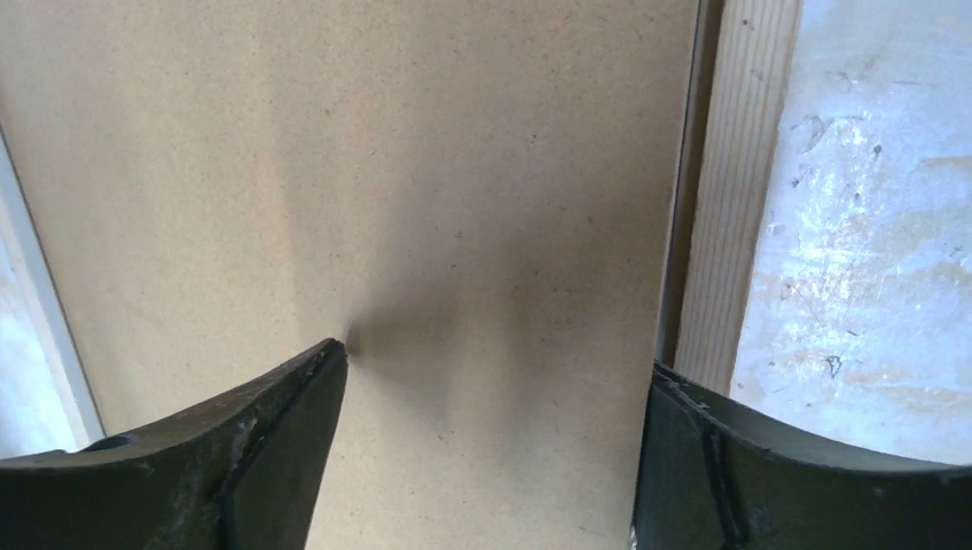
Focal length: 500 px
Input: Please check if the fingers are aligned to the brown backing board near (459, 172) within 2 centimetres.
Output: no
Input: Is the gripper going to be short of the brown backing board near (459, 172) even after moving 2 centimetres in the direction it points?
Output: yes
